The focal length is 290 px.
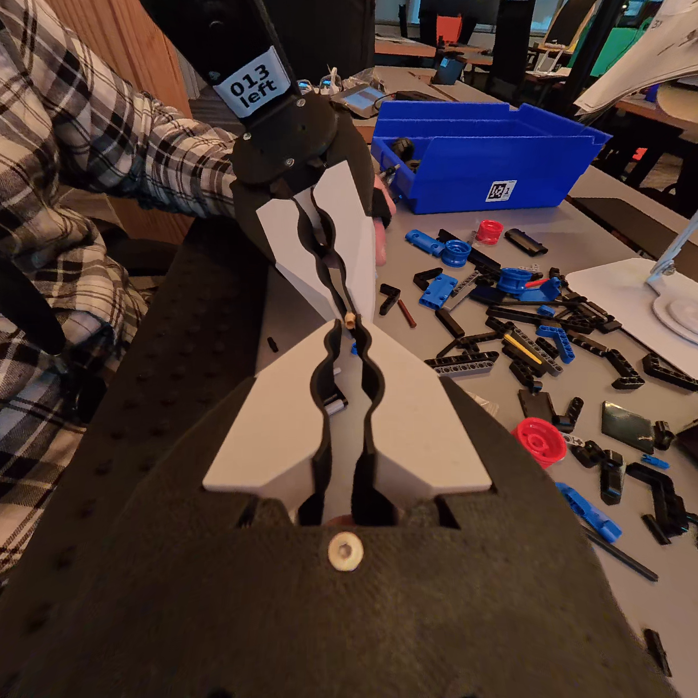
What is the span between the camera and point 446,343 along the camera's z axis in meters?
0.278

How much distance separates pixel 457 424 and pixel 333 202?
0.473ft

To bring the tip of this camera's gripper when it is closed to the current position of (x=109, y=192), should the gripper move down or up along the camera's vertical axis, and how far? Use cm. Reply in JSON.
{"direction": "up", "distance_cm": 16.7}

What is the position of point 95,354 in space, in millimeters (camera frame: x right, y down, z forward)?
(-179, 4, 206)

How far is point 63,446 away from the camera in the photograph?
0.184 meters

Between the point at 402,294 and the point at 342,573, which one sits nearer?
the point at 342,573

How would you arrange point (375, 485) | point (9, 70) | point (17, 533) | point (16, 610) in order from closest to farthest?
point (375, 485)
point (16, 610)
point (17, 533)
point (9, 70)

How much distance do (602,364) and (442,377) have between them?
26.9 cm

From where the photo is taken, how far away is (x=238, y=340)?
9.53 inches

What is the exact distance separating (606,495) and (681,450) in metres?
0.085

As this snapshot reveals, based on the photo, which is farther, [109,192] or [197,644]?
[109,192]

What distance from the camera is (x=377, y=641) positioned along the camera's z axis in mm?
40

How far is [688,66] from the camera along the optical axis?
24.7cm

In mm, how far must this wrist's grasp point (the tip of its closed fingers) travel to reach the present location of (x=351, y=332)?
6

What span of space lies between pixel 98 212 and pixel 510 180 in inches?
95.06

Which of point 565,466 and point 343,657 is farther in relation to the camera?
point 565,466

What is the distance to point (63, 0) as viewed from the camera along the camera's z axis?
420mm

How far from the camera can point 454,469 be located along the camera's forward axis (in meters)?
0.067

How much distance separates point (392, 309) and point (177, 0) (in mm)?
241

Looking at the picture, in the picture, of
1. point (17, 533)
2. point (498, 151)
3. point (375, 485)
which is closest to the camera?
point (375, 485)

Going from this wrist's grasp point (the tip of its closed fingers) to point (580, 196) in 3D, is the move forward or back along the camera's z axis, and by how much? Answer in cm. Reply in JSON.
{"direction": "forward", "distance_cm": 38.3}

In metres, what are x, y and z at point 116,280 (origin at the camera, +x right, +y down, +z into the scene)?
(-0.188, -0.056, 0.237)

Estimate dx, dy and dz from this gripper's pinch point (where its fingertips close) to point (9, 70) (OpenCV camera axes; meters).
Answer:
(-0.228, -0.172, 0.044)

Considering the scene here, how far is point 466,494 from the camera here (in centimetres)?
6.2

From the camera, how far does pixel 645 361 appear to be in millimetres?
269

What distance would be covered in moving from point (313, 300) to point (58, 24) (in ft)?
1.078

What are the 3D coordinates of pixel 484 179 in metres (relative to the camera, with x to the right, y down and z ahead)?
(0.197, -0.247, 0.426)
